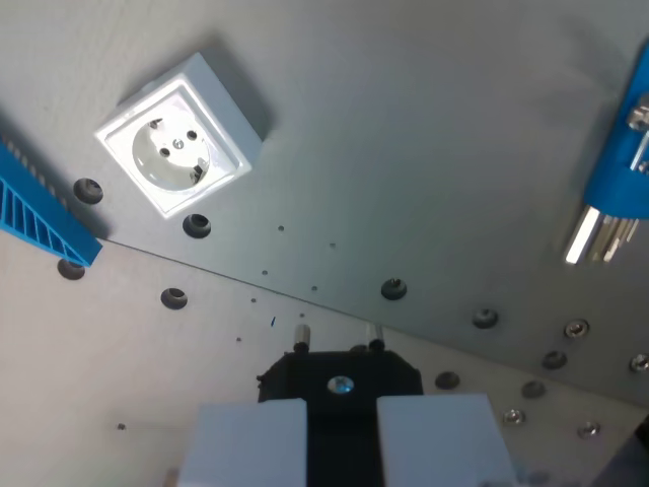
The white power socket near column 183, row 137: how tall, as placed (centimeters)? Roughly 5.4 cm.
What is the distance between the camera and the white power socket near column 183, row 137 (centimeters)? Roughly 34.1 cm.
